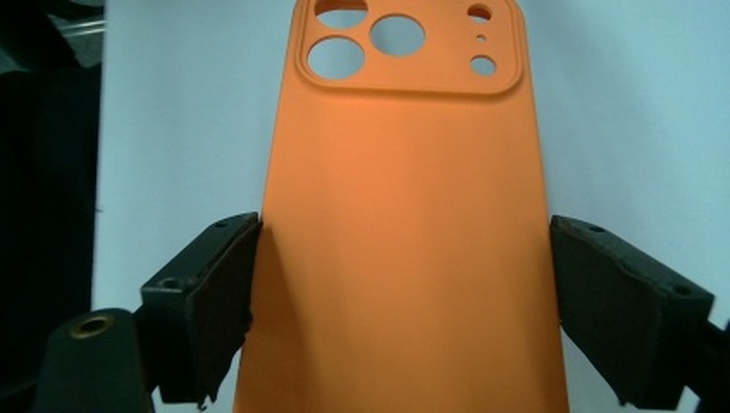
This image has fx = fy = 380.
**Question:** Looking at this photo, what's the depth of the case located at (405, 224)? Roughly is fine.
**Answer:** 3 inches

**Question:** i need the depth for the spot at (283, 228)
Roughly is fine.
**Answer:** 3 inches

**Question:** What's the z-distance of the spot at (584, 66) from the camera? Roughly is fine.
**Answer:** 8 inches

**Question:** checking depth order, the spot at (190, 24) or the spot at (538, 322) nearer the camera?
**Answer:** The spot at (538, 322)

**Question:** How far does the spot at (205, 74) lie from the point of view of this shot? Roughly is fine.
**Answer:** 8 inches

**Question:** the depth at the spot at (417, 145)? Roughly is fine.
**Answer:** 4 inches

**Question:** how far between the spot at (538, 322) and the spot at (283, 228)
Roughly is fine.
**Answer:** 2 inches

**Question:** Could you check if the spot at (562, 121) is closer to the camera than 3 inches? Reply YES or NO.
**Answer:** NO

